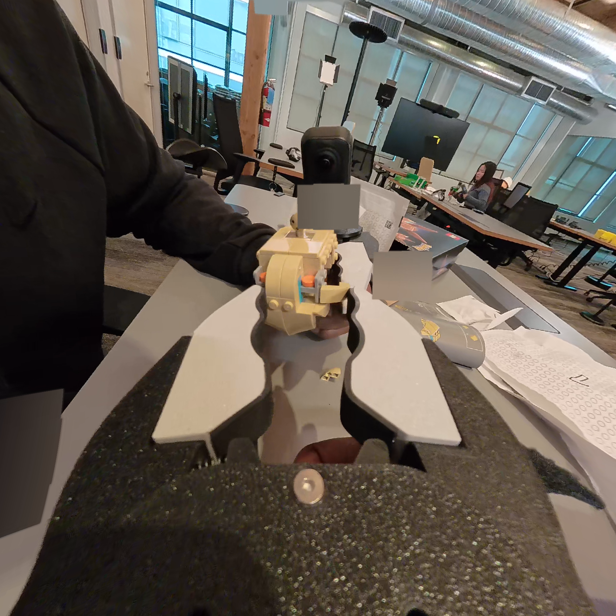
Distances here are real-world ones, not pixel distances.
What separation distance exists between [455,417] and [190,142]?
664 mm

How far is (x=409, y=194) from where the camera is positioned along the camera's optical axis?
11.740ft

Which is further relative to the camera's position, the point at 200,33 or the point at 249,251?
the point at 200,33

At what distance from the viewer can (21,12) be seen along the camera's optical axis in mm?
175

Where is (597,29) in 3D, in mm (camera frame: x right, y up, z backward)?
(3882, 3736, -3465)

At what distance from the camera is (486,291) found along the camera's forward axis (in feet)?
1.915

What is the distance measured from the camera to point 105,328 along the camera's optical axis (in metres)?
0.363

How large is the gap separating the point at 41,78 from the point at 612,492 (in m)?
0.560

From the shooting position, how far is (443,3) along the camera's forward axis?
3609mm

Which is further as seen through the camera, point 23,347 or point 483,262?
point 483,262

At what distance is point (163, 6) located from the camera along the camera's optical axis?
148.06 inches

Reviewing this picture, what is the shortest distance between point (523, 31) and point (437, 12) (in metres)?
1.229

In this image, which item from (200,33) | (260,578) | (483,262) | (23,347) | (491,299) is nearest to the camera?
(260,578)

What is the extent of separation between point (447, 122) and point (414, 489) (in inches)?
236.56

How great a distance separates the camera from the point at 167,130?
368.7 centimetres

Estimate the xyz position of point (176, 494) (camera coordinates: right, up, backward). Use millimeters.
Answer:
(-24, -35, -48)

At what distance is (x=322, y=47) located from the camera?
15.717 ft

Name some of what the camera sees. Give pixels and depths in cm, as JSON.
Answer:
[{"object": "black sleeve", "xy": [150, 200], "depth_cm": 31.3}, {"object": "dark box", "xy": [433, 240], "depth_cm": 52.4}, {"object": "printed booklet", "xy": [450, 340], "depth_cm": 31.5}]
